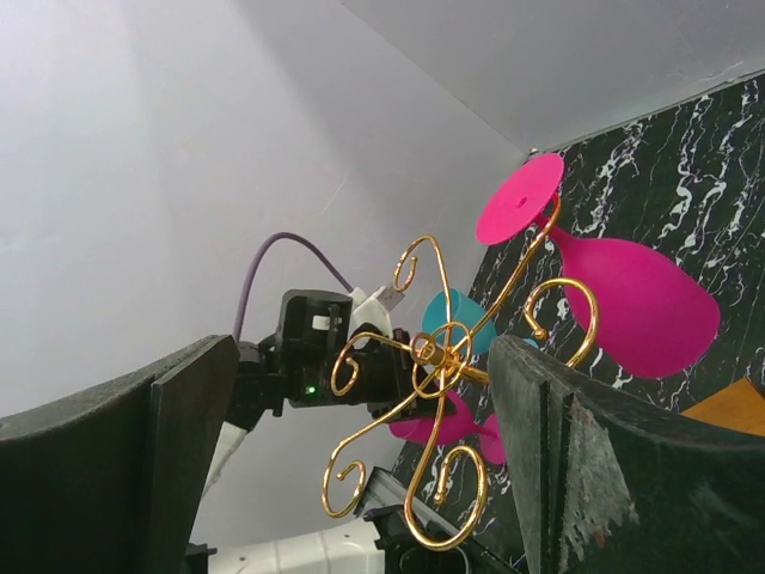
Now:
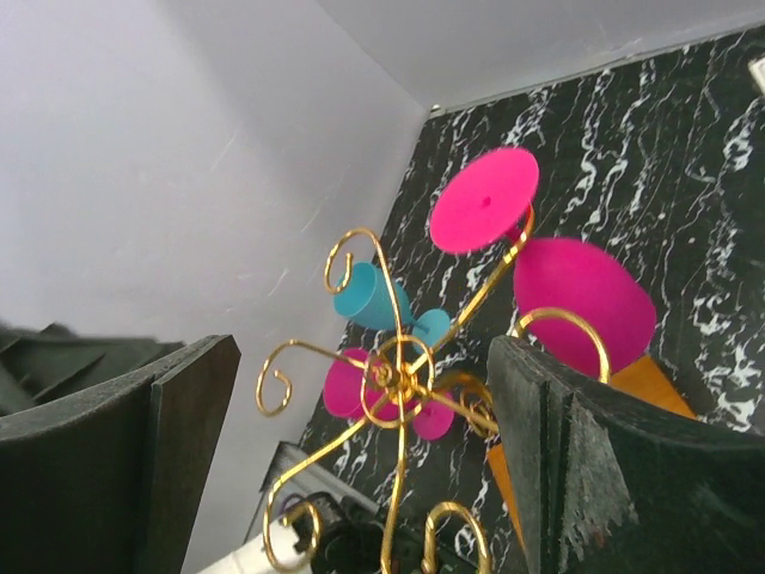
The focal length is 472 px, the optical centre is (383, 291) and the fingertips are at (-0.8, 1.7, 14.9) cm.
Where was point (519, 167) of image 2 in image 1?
[551, 164]
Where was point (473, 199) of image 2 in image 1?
[513, 200]
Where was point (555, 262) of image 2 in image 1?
[596, 259]
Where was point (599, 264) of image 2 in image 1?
[644, 260]
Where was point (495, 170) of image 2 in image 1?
[533, 171]
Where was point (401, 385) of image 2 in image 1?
[444, 363]
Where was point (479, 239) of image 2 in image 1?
[512, 229]
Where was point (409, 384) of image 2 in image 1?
[452, 362]
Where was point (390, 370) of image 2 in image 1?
[433, 347]
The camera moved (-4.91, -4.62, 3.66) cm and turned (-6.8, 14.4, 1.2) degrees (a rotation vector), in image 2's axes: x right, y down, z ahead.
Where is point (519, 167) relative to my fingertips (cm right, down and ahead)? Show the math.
Same point in image 1: (551, 164)
Lens distortion: small
With the camera's turn undone = (551, 164) rotated by (6.8, -14.4, -1.2) degrees = (427, 108)
Disparity in x = 427 - 519 = -92 px
Pixels from centre = 427 - 383 = 44 px
Depth = (focal length × move right - pixels from centre × move ahead) / disparity = (472 × (-4.91) - 44 × 3.66) / (-92) = (-2317.52 - 161.04) / (-92) = -2478.56 / (-92) = 26.9 cm
Right of the camera = (x - centre x) × depth / focal length = (519 - 383) × 26.9 / 472 = 7.8 cm
Down from the camera = (y - centre y) × depth / focal length = (167 - 291) × 26.9 / 472 = -7.1 cm
From the fingertips = (right, down, depth) - fingertips = (7.8, -7.1, 26.9) - (-0.8, 1.7, 14.9) = (8.6, -8.8, 12.0) cm
If I closed now, would that point be between the fingertips? no
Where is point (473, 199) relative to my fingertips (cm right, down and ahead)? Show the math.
Same point in image 1: (513, 200)
Lens distortion: small
With the camera's turn undone = (513, 200) rotated by (6.8, -14.4, -1.2) degrees = (391, 143)
Disparity in x = 391 - 473 = -82 px
Pixels from centre = 391 - 383 = 8 px
Depth = (focal length × move right - pixels from centre × move ahead) / disparity = (472 × (-4.91) - 8 × 3.66) / (-82) = (-2317.52 - 29.28) / (-82) = -2346.8 / (-82) = 28.6 cm
Right of the camera = (x - centre x) × depth / focal length = (473 - 383) × 28.6 / 472 = 5.5 cm
Down from the camera = (y - centre y) × depth / focal length = (199 - 291) × 28.6 / 472 = -5.6 cm
From the fingertips = (right, down, depth) - fingertips = (5.5, -5.6, 28.6) - (-0.8, 1.7, 14.9) = (6.3, -7.3, 13.7) cm
If I closed now, would that point be between the fingertips? no
